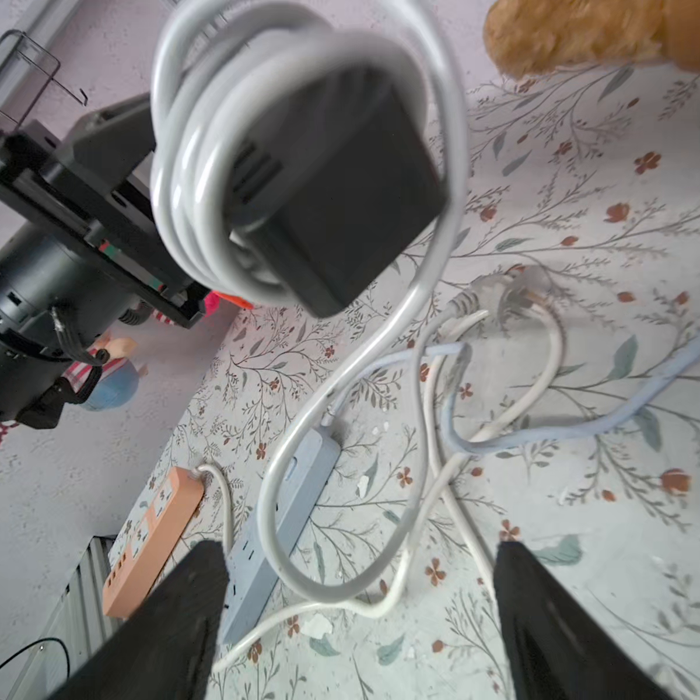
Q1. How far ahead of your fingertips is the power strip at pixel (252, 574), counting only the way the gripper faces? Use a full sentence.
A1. Counting only the direction the gripper points, the power strip at pixel (252, 574) is ahead of the jaw tips by 146 millimeters.

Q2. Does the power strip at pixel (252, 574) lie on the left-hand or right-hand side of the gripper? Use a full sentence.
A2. In the photo, the power strip at pixel (252, 574) is found to the left of the gripper.

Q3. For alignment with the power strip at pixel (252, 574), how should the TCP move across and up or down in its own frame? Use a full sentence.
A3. Move the gripper 89 millimeters to the left and 216 millimeters down.

